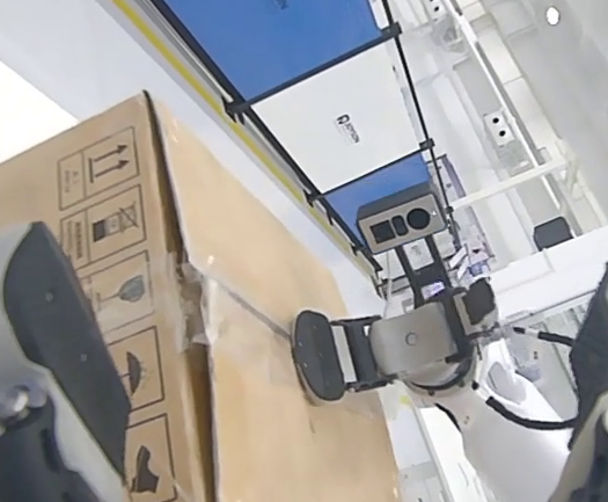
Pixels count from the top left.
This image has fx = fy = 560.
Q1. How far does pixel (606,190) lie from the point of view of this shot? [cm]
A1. 626.4

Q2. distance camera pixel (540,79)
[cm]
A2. 663.2

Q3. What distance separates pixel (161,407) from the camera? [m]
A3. 0.225

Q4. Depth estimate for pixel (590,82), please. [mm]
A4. 6406

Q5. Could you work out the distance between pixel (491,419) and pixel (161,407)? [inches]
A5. 12.5

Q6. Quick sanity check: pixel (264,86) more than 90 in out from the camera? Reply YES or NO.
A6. YES

